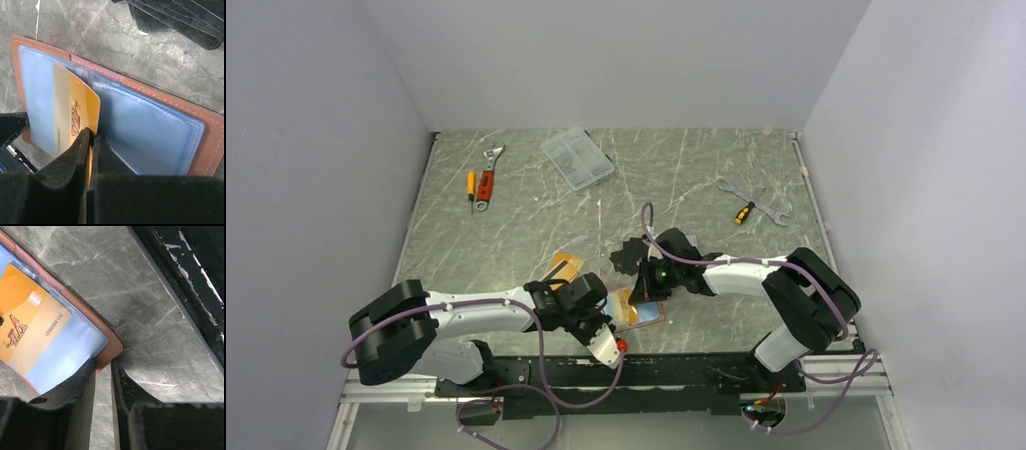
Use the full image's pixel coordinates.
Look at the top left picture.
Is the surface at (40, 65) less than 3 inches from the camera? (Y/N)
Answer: N.
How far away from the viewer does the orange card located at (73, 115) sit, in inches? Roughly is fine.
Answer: 6 inches.
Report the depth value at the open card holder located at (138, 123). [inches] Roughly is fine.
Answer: 5 inches.
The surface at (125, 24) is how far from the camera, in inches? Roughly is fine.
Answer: 5 inches.
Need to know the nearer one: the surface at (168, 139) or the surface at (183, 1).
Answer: The surface at (183, 1).
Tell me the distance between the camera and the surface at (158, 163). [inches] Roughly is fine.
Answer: 5 inches.
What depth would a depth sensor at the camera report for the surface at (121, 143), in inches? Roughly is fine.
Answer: 6 inches.
